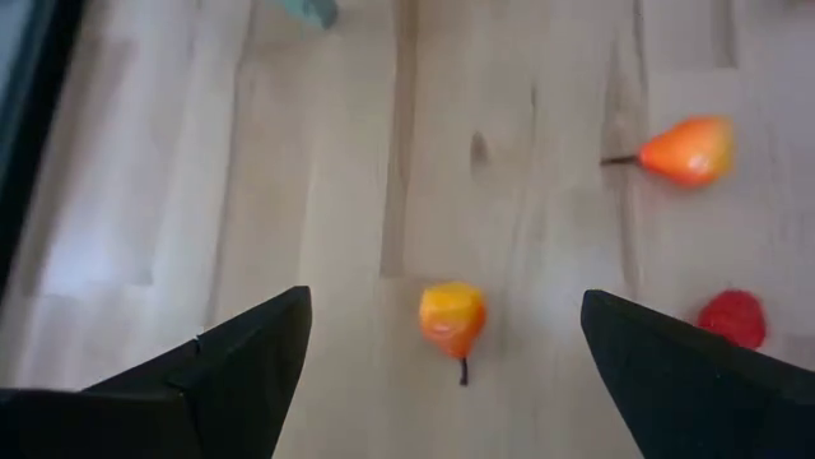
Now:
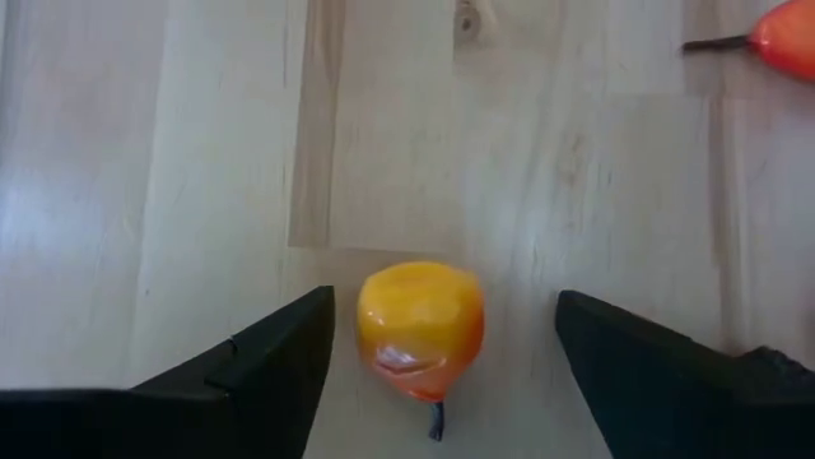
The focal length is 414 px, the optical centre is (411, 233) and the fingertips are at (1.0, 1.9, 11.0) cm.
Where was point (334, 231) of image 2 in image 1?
[405, 267]
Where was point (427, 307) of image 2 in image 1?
[456, 302]
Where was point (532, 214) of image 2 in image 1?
[517, 257]
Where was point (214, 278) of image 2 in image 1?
[337, 296]
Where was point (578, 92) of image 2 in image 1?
[542, 188]
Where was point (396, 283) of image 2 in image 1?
[441, 291]
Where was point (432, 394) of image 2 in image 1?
[459, 351]
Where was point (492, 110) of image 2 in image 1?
[493, 199]
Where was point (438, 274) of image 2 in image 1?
[462, 287]
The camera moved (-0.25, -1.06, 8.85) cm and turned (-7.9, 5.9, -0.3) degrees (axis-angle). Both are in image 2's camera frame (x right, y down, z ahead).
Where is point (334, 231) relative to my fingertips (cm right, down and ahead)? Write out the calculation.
In image 1: (405, 267)
Lens distortion: small
With the camera's turn undone = (405, 267) rotated by (7.9, -5.9, 0.3) degrees = (362, 210)
Disparity in x = 362 - 334 = 28 px
Pixels from centre = 362 - 411 = -49 px
Depth = (focal length · move right - pixels from centre · move ahead) / disparity = (414 · (-0.25) - (-49) · 8.85) / 28 = (-103.5 - (-433.65)) / 28 = 330.15 / 28 = 11.8 cm
Right of the camera = (x - centre x) · depth / focal length = (334 - 411) · 11.8 / 414 = -2.2 cm
Down from the camera = (y - centre y) · depth / focal length = (231 - 233) · 11.8 / 414 = -0.1 cm
From the fingertips = (right, down, depth) - fingertips = (-2.2, -0.1, 11.8) - (1.0, 1.9, 11.0) = (-3.2, -2.0, 0.8) cm
Between the fingers? maybe
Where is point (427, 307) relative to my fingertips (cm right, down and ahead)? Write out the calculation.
In image 1: (456, 302)
Lens distortion: small
With the camera's turn undone = (456, 302) rotated by (7.9, -5.9, 0.3) degrees = (413, 244)
Disparity in y = 244 - 307 = -63 px
Pixels from centre = 244 - 233 = 11 px
Depth = (focal length · move down - pixels from centre · move ahead) / disparity = (414 · (-1.06) - 11 · 8.85) / (-63) = (-438.84 - 97.35) / (-63) = -536.19 / (-63) = 8.5 cm
Right of the camera = (x - centre x) · depth / focal length = (427 - 411) · 8.5 / 414 = 0.3 cm
Down from the camera = (y - centre y) · depth / focal length = (307 - 233) · 8.5 / 414 = 1.5 cm
From the fingertips = (right, down, depth) - fingertips = (0.3, 1.5, 8.5) - (1.0, 1.9, 11.0) = (-0.7, -0.4, -2.5) cm
Between the fingers? maybe
